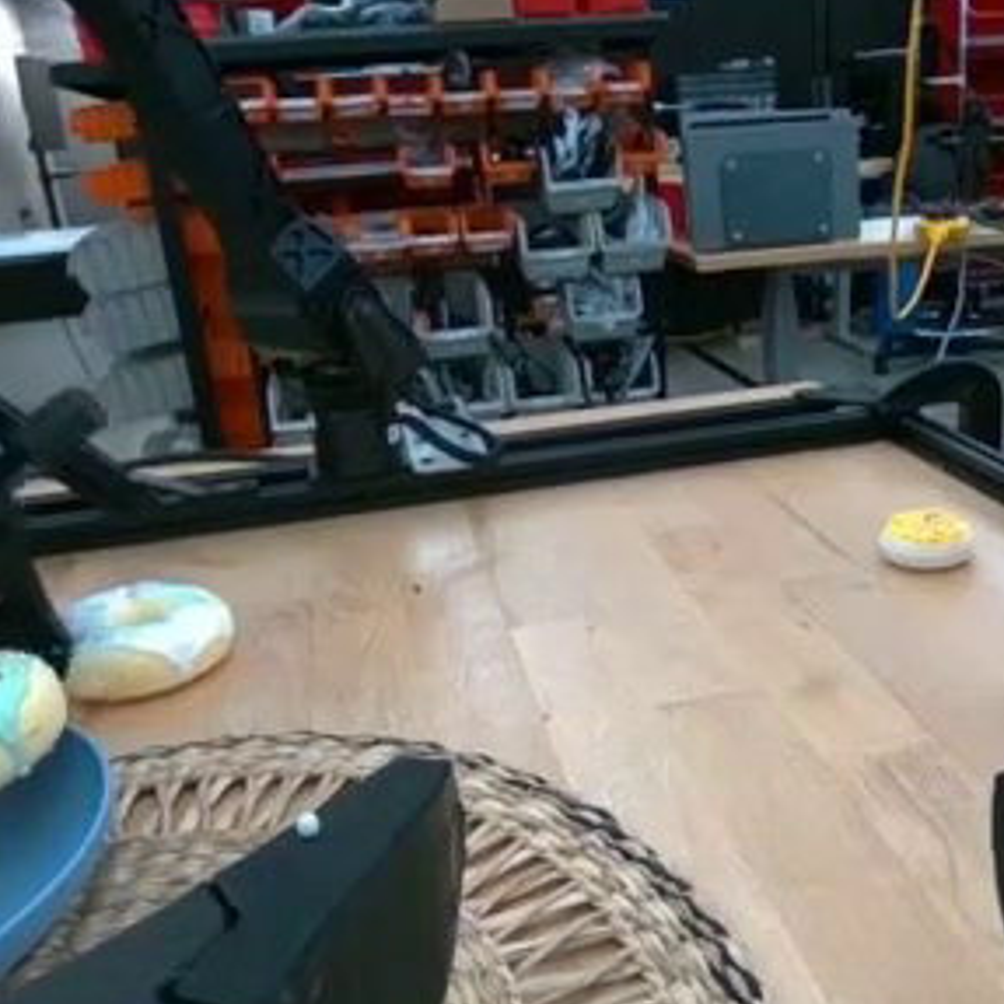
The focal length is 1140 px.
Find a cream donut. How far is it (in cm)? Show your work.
Pixel: (148, 631)
Edge pixels: (78, 641), (229, 641)
Span in pixels = 229 - 78 = 151 px
Real span: about 6.7 cm
Distance from the camera = focal length * real span / span in pixels = 1140 * 6.7 / 151 = 50.6 cm
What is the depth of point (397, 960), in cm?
8.1
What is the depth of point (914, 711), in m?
0.457
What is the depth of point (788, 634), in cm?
52.8
